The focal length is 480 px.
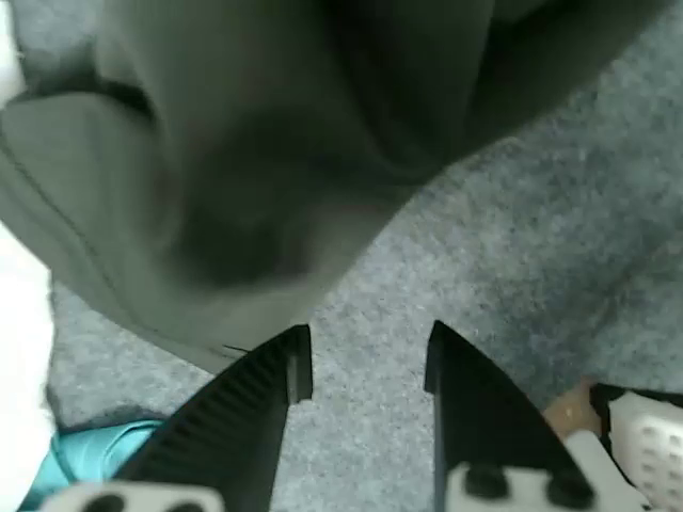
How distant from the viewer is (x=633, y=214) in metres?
0.166

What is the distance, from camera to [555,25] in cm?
13.7

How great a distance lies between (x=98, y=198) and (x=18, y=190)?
0.99 inches

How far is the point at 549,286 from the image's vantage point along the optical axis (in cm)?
17.8

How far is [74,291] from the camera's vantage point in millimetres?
173

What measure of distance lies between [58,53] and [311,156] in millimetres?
80

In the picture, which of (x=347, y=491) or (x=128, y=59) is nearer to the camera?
(x=128, y=59)

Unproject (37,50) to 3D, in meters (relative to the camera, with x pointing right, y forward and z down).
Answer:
(-0.088, 0.146, -0.060)

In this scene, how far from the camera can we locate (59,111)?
15.2cm

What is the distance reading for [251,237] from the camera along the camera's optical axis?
0.167 metres

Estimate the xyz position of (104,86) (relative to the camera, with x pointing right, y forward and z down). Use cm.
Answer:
(-7.0, 15.0, -5.1)

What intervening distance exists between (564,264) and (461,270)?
0.036 metres

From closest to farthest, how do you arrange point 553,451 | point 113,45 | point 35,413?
1. point 553,451
2. point 113,45
3. point 35,413

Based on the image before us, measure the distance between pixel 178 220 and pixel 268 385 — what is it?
0.254 ft

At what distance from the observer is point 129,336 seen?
0.597ft

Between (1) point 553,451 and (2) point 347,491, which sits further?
(2) point 347,491

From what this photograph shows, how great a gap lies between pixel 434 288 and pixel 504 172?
0.047m

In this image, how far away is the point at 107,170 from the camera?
6.25 inches

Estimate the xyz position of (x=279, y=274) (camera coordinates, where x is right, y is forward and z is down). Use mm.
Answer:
(-19, 171, 8)

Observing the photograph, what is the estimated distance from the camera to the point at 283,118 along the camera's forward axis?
0.150 m

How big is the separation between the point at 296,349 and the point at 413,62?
0.291ft

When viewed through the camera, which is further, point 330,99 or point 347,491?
point 347,491

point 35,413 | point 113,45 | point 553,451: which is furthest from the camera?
point 35,413
